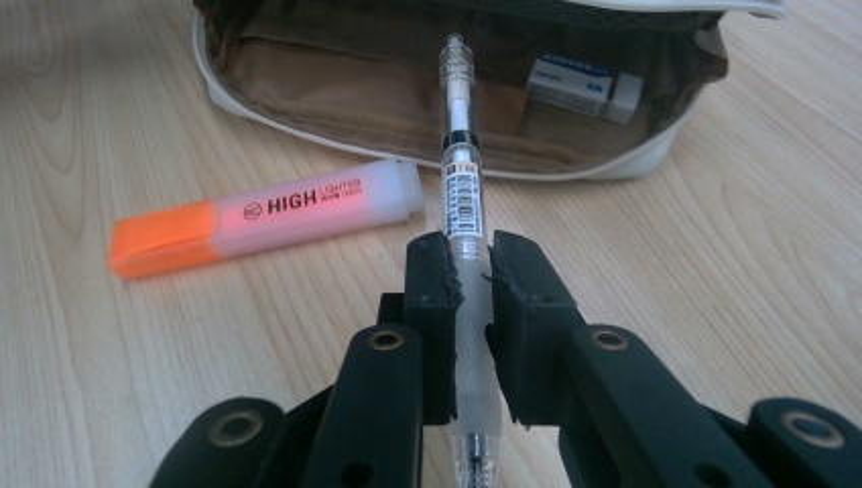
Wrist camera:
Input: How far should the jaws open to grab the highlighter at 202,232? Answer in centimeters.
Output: 2.2
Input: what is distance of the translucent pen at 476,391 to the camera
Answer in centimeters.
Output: 8.5
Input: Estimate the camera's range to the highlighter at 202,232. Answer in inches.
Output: 6.5
